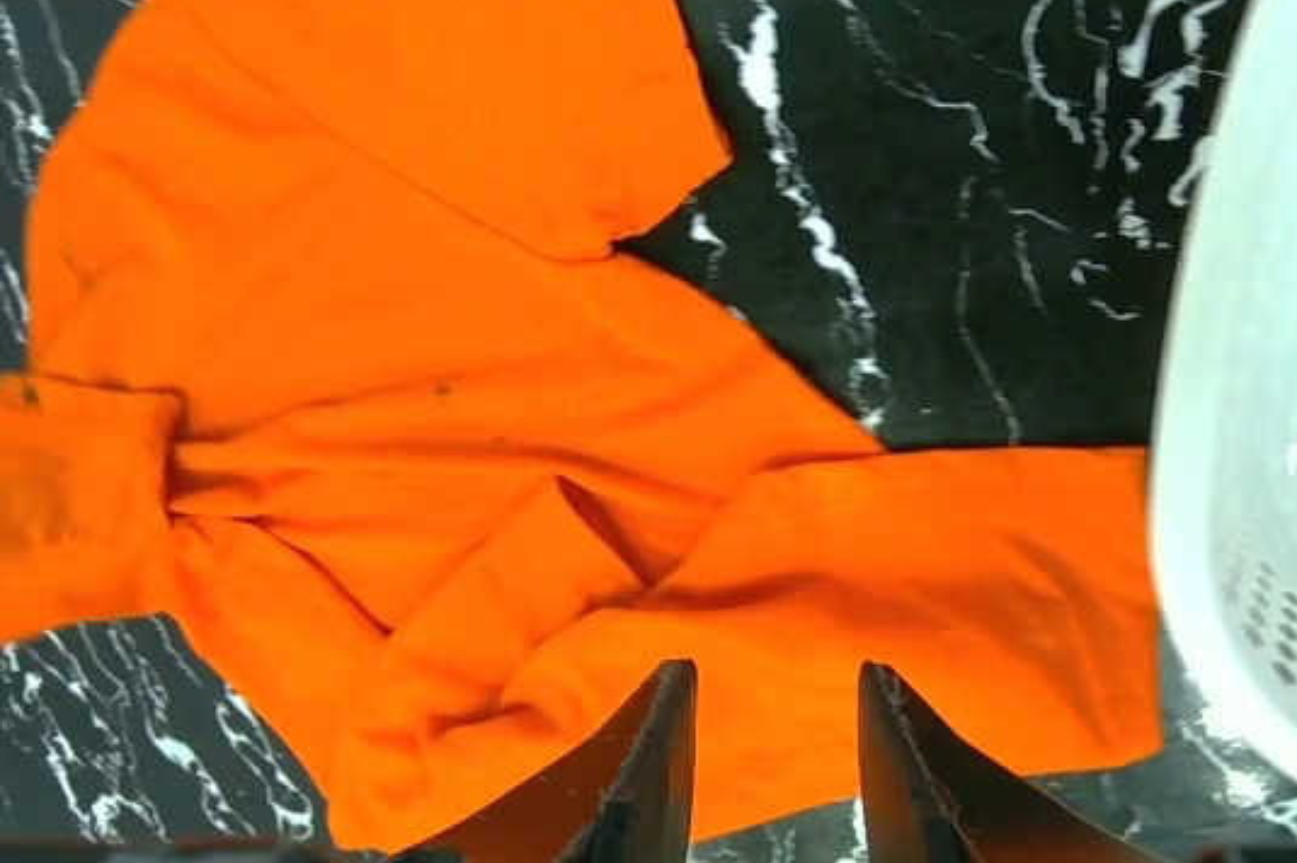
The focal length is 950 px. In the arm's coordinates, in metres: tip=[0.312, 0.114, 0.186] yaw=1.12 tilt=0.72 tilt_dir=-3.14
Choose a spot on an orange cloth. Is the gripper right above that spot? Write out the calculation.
Orange cloth: at (444, 469)
Where the gripper would land: (972, 504)
Error right in the image: about -0.200 m
Error up in the image: about 0.004 m
Image right, in the arm's axes = (cos(yaw), sin(yaw)) = (cos(1.12), sin(1.12)) = (0.436, 0.900)
Image up, in the arm's axes = (-sin(yaw), cos(yaw)) = (-0.900, 0.436)
Move = error right * image right + error up * image up = -0.200 * (0.436, 0.900) + 0.004 * (-0.900, 0.436) = (-0.091, -0.178) m
Goal = tip + move = (0.312, 0.114) + (-0.091, -0.178) = (0.221, -0.064) m
Length of the move = sqrt((-0.091)^2 + (-0.178)^2) = 0.200 m
Lined up (within 0.02 m)? 0.200 >= 0.02, so no
